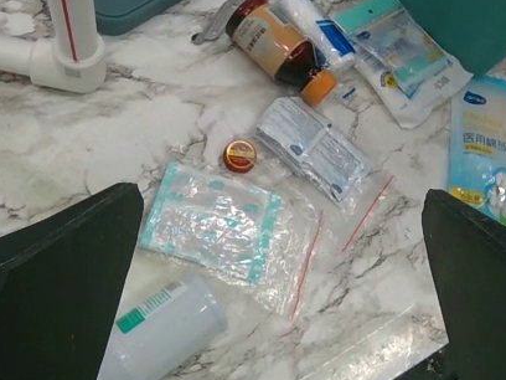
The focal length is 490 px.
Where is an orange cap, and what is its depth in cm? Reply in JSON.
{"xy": [323, 83], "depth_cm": 40.0}
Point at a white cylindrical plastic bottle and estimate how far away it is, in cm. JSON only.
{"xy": [174, 325], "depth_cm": 28.5}
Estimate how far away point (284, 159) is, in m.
0.392
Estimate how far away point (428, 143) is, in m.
0.451
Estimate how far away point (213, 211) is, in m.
0.356
